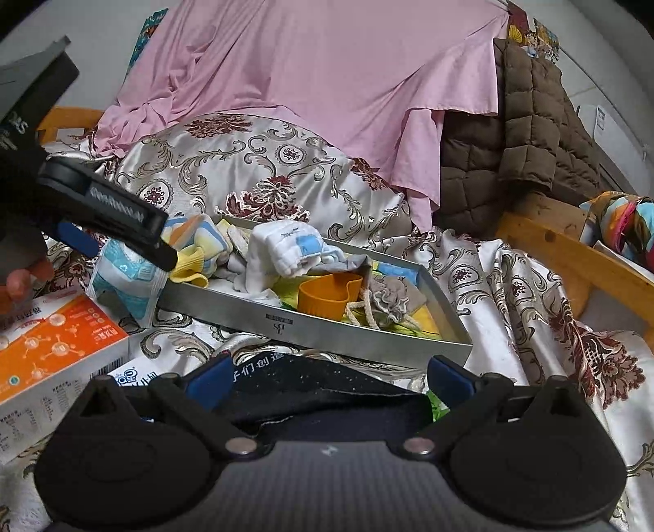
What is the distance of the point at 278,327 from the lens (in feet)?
0.844

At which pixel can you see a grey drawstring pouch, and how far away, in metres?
(388, 295), 0.310 metres

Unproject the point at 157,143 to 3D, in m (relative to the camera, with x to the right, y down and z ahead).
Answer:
(-0.351, -0.286, 0.493)

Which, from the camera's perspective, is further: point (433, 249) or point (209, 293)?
point (433, 249)

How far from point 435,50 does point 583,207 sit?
0.794 meters

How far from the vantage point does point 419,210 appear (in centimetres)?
67.8

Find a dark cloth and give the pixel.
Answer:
(327, 393)

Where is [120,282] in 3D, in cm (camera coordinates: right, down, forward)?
(-16.8, -0.2, 20.0)

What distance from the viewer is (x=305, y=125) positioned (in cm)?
69.7

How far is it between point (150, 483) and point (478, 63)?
0.959 meters

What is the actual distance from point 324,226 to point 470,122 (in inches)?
19.94

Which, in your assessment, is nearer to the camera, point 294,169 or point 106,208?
point 106,208

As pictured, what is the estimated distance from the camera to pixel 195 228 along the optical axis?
0.939 ft

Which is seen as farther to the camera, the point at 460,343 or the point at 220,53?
the point at 220,53

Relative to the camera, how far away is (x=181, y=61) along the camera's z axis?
0.757 meters

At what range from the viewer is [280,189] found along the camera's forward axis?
0.528 m

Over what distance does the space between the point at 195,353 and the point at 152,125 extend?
774mm

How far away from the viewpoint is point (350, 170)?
0.611 m

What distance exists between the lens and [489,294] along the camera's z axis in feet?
1.283
